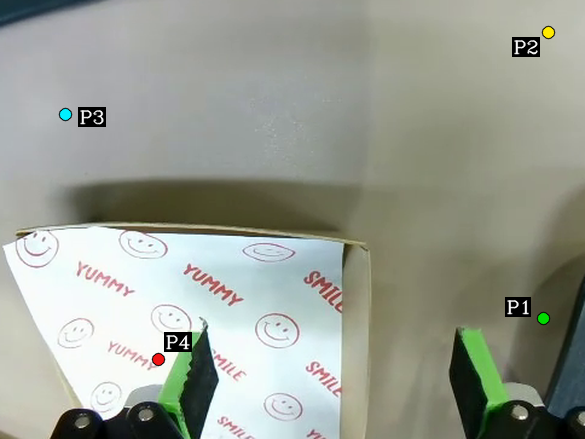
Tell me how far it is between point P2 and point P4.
Roughly 7.9 inches.
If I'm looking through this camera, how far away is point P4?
Roughly 7.3 inches.
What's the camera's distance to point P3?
Roughly 6.1 inches.
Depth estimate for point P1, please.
Roughly 5.9 inches.
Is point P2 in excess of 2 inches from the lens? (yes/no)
Yes.
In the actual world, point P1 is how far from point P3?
Roughly 8.1 inches.
